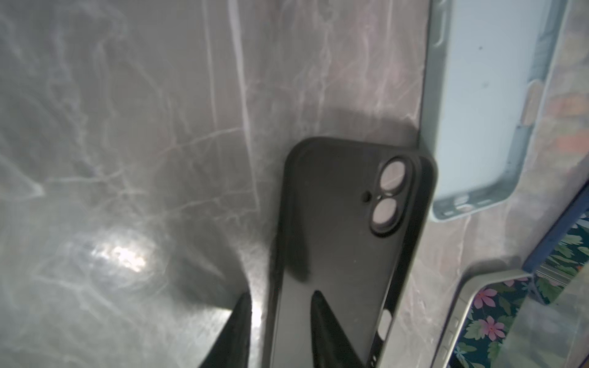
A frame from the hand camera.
Question: What's the range from the camera to the surface at 40,195 in inches? Format: JSON
Answer: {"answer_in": 2.3}

Question: Determine whether the pale blue case located at 478,105 is positioned farther from the camera than the surface at 89,276. Format: JSON
Answer: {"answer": true}

Question: At what distance from the camera does the surface at 409,38 appear in inches? Format: JSON
Answer: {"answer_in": 3.2}

Question: whats closer to the camera the surface at 356,97 or the surface at 414,216
Format: JSON
Answer: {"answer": "surface at 356,97"}

